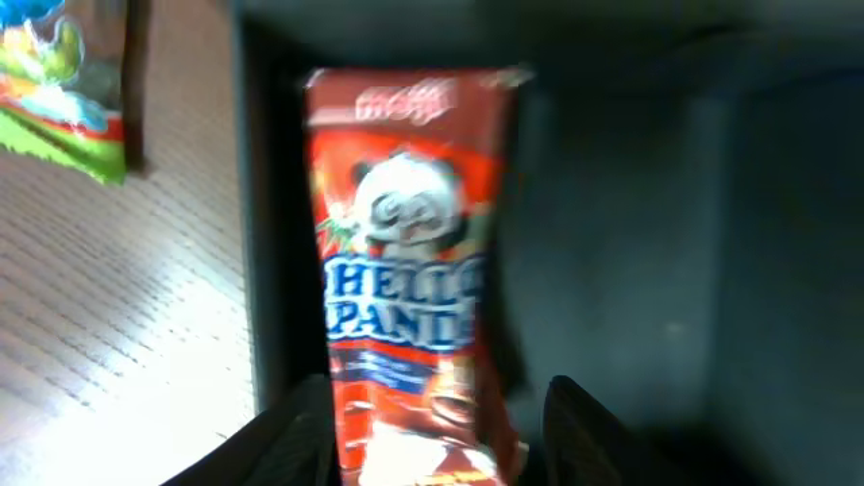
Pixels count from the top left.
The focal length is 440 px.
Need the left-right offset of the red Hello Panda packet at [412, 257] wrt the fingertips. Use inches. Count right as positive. -0.2
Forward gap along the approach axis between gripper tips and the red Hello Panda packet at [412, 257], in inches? 1.7
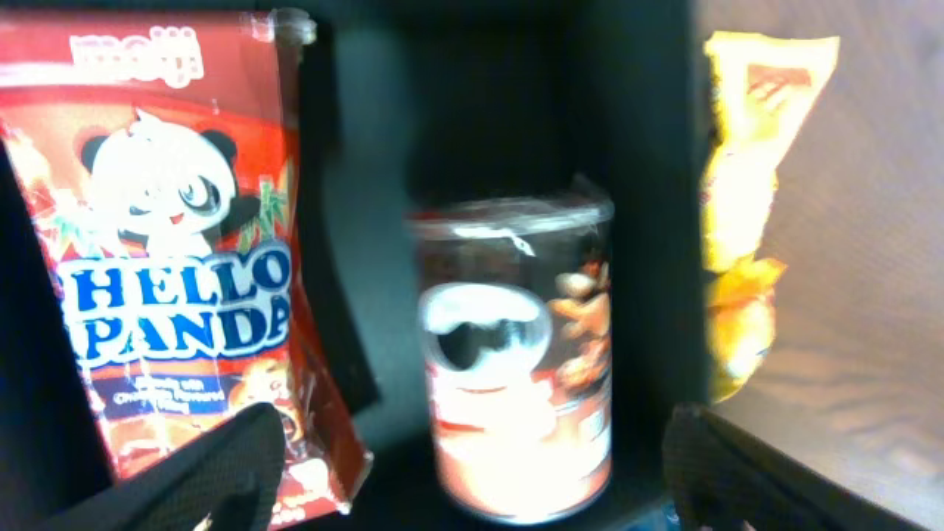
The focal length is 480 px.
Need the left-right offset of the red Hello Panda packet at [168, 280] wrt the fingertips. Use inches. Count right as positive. -2.9
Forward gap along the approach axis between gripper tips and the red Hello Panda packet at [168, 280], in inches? 1.3
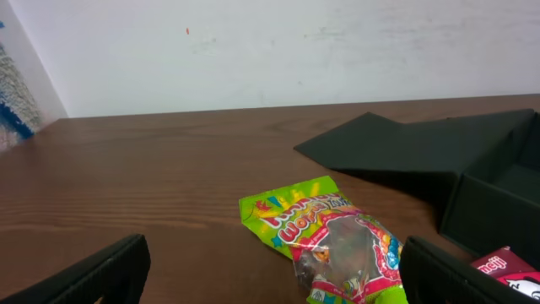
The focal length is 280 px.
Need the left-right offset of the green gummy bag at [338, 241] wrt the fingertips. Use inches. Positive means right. +2.4
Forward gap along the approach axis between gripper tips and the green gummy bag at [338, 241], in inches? 4.5
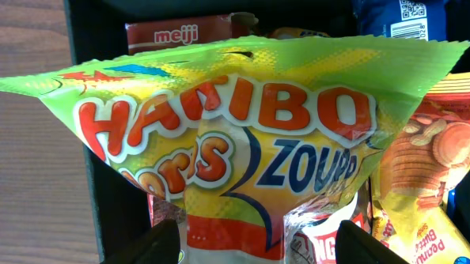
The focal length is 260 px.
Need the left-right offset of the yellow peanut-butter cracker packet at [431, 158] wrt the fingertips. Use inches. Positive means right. +3.0
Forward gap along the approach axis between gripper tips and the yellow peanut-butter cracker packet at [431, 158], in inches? 0.9
